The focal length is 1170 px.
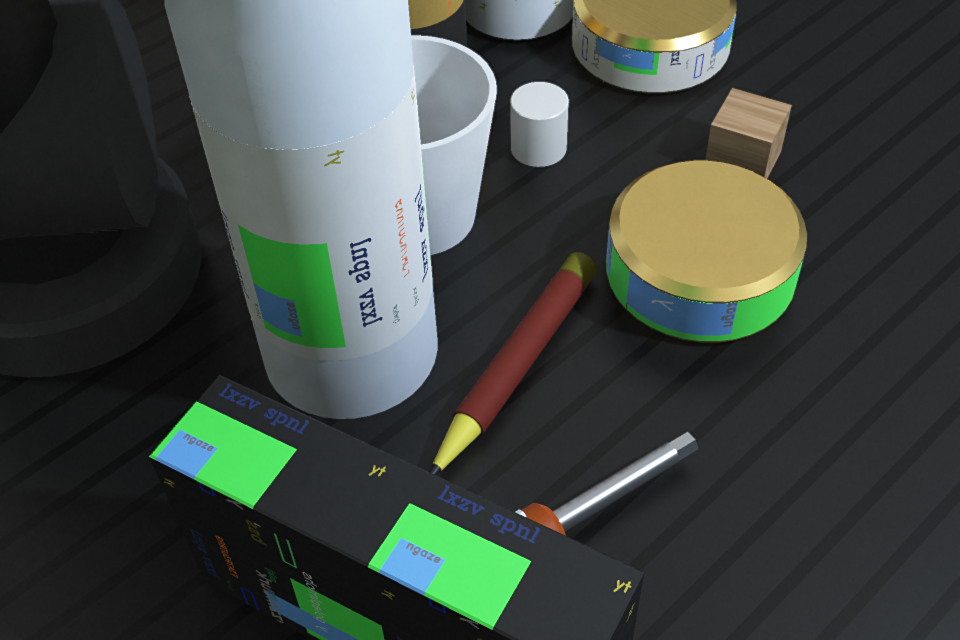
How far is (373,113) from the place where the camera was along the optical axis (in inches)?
14.79

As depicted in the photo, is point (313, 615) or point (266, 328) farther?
point (266, 328)

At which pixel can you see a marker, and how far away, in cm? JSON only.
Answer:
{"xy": [515, 357], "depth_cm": 48.9}

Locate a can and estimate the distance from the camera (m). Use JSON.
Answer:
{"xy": [705, 251], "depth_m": 0.496}

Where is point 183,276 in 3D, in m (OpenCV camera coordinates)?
(-0.132, -0.019, 0.520)

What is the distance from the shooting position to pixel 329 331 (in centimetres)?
44.4

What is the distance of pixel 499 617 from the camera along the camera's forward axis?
0.336 meters

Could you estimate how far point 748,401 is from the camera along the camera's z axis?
19.25 inches

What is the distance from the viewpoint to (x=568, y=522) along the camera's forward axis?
438 mm

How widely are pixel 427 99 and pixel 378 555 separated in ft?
0.861

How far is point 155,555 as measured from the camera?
45.0 cm

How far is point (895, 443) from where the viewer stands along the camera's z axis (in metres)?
0.474

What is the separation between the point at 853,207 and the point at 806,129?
5.8 centimetres

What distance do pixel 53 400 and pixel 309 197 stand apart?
182mm

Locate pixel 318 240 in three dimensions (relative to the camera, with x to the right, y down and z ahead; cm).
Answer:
(-5.6, -2.8, 40.6)

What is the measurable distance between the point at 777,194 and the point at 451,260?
0.150 m

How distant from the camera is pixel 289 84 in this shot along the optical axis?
0.353 metres

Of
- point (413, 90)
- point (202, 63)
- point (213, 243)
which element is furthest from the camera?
point (213, 243)

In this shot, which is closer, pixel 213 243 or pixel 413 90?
pixel 413 90
